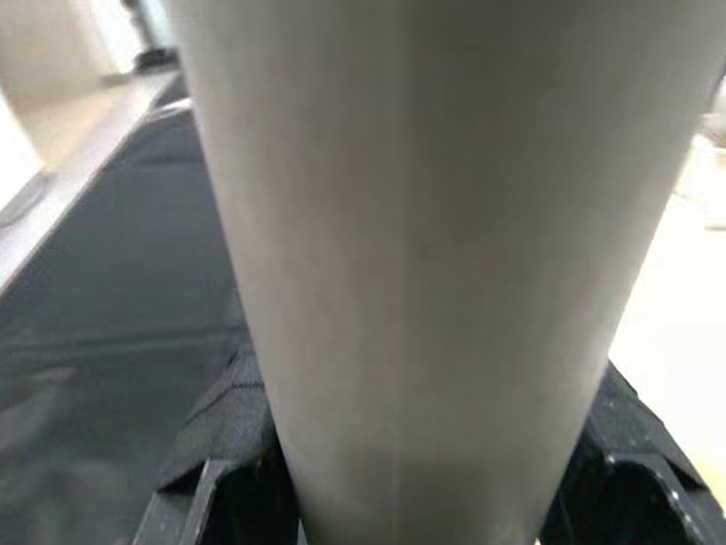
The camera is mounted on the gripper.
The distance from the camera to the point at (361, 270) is 4.4 cm.
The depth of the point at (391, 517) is 5.6 cm.
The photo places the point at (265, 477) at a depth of 6.0 cm.
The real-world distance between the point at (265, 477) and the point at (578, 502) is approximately 4.0 cm.
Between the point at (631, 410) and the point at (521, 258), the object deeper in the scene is the point at (631, 410).
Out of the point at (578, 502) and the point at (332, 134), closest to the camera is the point at (332, 134).
